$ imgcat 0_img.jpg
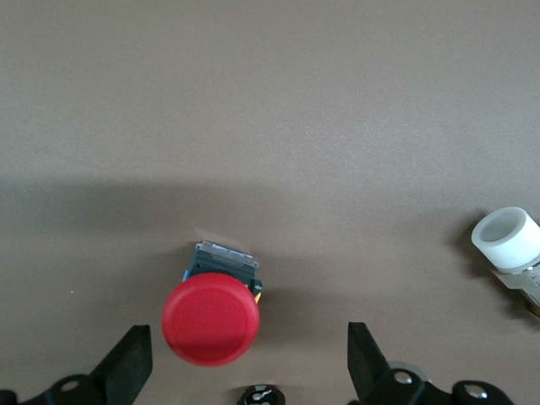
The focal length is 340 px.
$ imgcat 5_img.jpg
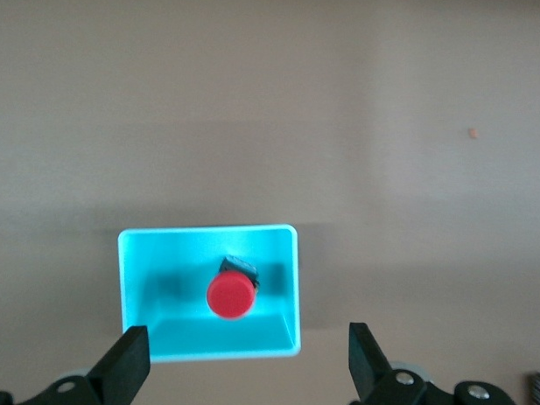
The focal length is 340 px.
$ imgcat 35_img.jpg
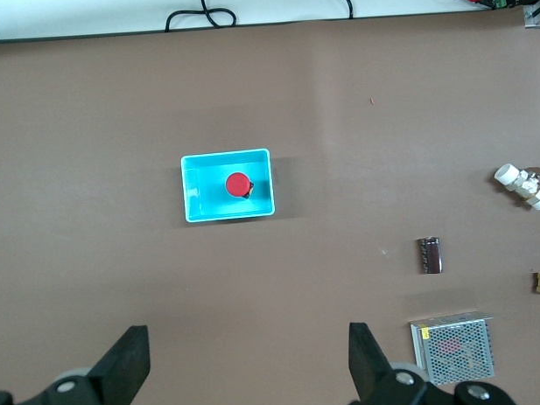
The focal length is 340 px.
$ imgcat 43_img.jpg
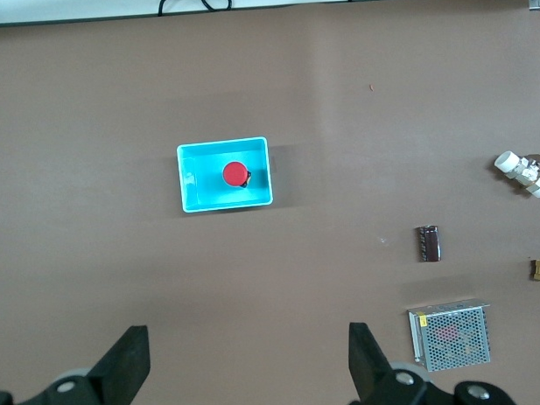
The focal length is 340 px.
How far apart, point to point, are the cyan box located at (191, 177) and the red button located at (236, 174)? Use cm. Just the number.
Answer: 11.0
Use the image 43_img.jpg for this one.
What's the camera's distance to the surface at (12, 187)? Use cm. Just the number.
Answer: 61.5
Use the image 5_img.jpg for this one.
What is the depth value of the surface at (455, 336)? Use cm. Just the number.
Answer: 35.4
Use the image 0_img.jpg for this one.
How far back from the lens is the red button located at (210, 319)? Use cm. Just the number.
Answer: 13.1
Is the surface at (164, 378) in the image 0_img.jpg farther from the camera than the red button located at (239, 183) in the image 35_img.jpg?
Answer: No.
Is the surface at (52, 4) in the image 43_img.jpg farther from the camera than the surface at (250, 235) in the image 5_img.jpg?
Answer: Yes.
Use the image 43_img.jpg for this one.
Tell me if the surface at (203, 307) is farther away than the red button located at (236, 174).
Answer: Yes.
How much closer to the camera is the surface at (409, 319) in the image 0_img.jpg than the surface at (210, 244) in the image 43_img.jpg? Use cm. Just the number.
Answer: 39.1
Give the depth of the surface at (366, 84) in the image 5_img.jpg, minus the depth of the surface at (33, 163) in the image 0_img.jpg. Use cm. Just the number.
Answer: 15.0
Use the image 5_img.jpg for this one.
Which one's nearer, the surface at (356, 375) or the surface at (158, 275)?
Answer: surface at (356, 375)
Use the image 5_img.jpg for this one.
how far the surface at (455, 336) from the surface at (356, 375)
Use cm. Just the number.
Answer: 28.1
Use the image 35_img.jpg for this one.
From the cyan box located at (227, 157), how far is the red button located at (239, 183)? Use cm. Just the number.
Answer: 6.6
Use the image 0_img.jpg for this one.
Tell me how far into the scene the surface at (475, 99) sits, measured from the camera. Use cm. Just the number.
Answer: 21.1
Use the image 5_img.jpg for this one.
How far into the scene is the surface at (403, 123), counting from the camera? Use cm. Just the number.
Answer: 34.5
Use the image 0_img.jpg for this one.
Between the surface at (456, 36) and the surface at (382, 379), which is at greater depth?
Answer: surface at (456, 36)
